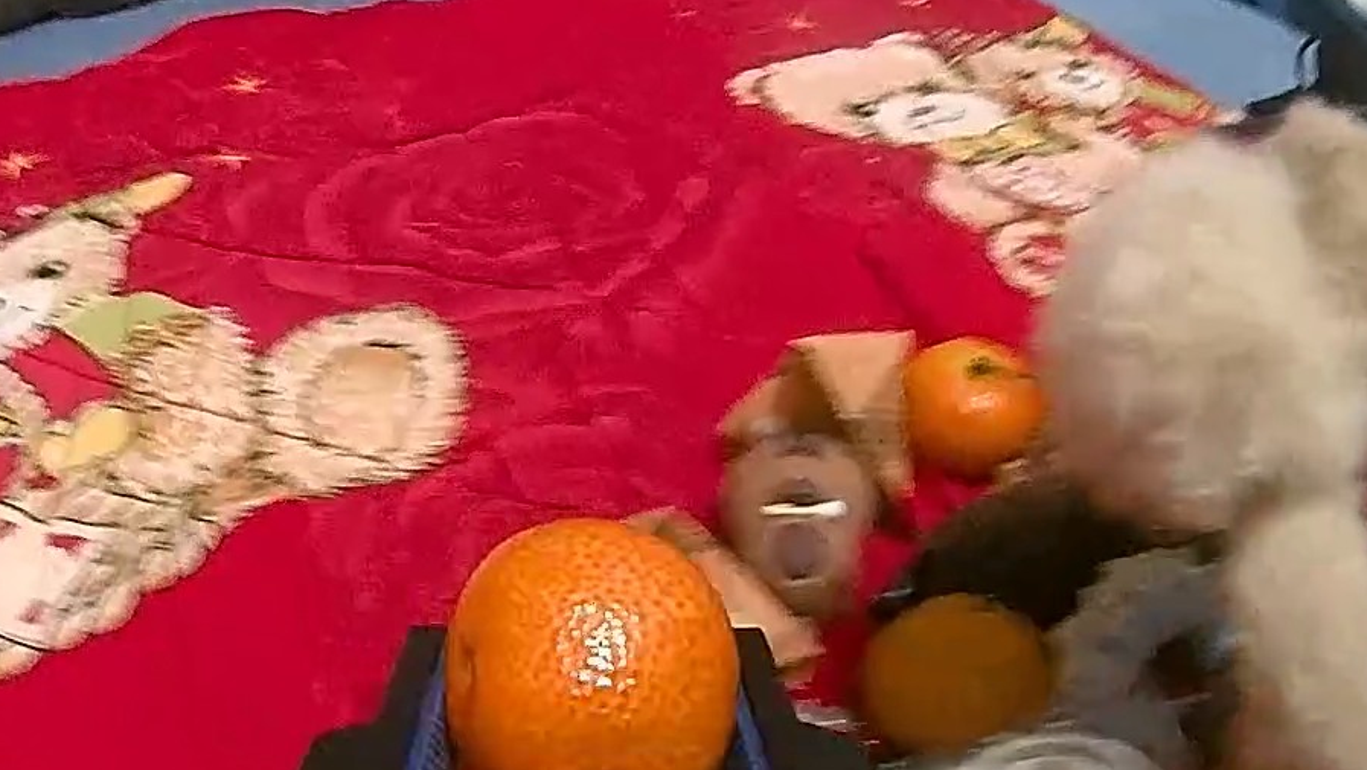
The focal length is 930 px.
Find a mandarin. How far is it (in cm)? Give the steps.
Position in the image: (590, 654)
Opposite edges: (445, 679), (736, 679)
Span in the image = 736 - 445 = 291 px
Physical span ≈ 3.2 cm
Distance = focal length · physical span / span in the image = 930 · 3.2 / 291 = 10.2 cm
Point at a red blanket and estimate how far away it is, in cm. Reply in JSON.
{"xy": [140, 386], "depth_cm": 27.4}
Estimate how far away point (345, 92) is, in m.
0.469
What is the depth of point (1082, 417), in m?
0.100
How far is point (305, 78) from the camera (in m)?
0.485
